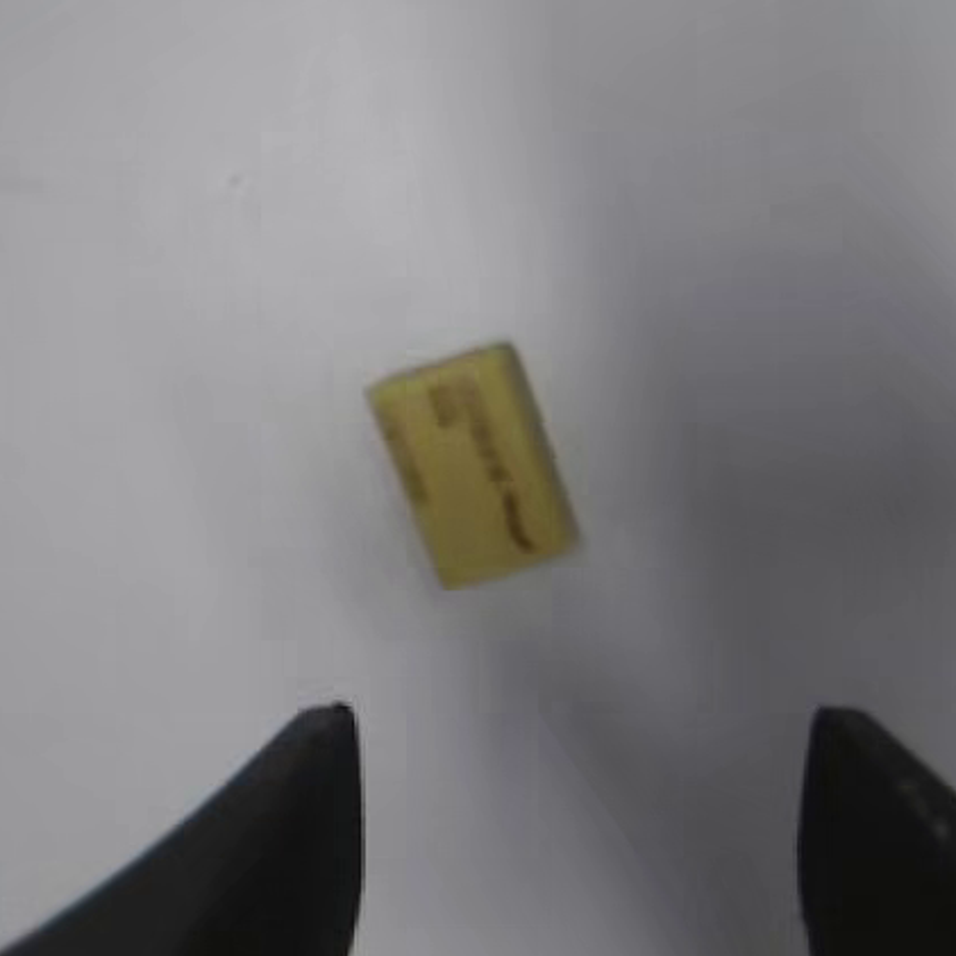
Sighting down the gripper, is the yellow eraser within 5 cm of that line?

yep

